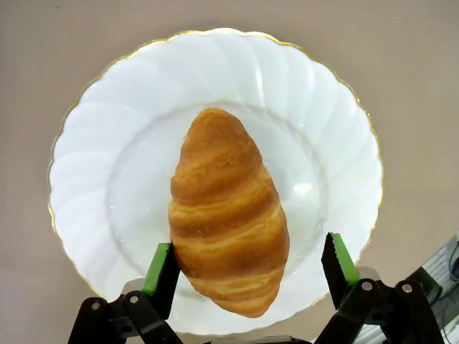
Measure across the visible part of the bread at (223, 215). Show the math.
Physical size ≈ 5.9 cm
Endpoints: (170, 232), (279, 198)
Size in pixels = √((279 - 170)² + (232 - 198)²) = 114 px
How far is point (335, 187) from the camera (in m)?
0.162
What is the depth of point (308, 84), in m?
0.134
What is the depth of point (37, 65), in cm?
12.1
